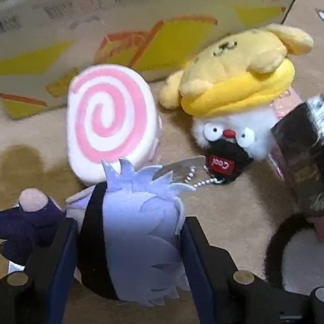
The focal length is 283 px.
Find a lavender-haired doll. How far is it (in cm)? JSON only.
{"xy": [129, 220], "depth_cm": 11.2}
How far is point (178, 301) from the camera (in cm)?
16.4
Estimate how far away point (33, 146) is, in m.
0.21
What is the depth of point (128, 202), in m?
0.12
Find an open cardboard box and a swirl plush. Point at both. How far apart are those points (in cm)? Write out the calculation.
Open cardboard box: pixel (134, 5), depth: about 14.8 cm
Swirl plush: pixel (111, 119), depth: about 15.8 cm
Offset across the image: about 6.8 cm
Depth offset = 15.8 - 14.8 = 1.0 cm
Distance = sqrt(offset across the image^2 + depth offset^2) = sqrt(6.8^2 + 1.0^2) = 6.9 cm
